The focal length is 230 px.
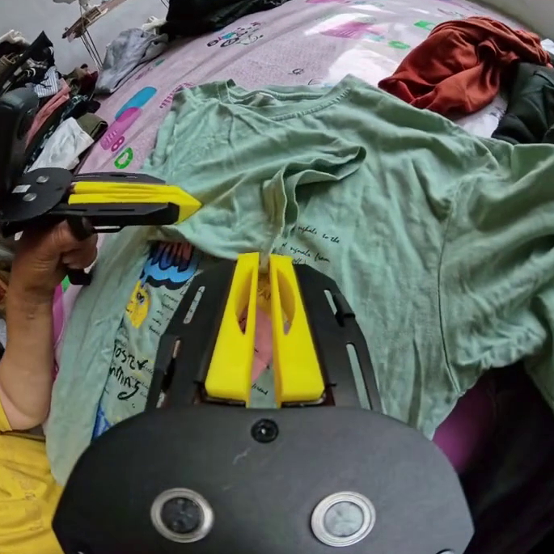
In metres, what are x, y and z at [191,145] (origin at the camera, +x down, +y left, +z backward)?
(-0.244, 0.159, -0.361)

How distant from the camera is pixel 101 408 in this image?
276 millimetres

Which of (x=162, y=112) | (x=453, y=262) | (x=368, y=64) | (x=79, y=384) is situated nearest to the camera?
(x=453, y=262)

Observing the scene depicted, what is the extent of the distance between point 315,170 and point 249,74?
0.394m

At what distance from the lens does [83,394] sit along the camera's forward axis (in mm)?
278

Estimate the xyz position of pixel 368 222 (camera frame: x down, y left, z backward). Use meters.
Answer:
(-0.064, -0.110, -0.256)

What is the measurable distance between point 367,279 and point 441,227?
0.107 metres

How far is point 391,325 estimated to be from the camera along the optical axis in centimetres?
21.6

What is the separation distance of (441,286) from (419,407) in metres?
0.121

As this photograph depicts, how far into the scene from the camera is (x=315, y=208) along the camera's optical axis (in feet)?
0.915

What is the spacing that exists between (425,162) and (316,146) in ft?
0.507

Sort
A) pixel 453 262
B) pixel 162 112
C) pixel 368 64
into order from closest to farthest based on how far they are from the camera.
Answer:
pixel 453 262, pixel 368 64, pixel 162 112

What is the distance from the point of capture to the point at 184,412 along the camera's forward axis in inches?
1.97

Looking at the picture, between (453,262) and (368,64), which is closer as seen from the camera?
(453,262)

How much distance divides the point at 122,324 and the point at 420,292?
411mm

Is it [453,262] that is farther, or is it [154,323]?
[154,323]

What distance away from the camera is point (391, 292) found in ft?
0.739

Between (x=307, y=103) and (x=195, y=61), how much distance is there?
0.622m

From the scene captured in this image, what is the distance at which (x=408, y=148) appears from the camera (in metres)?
0.254

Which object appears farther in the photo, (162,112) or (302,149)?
(162,112)

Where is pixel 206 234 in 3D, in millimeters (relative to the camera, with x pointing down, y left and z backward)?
(-60, 98, -305)

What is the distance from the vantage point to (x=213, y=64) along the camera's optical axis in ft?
1.622

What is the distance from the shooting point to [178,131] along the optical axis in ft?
1.222
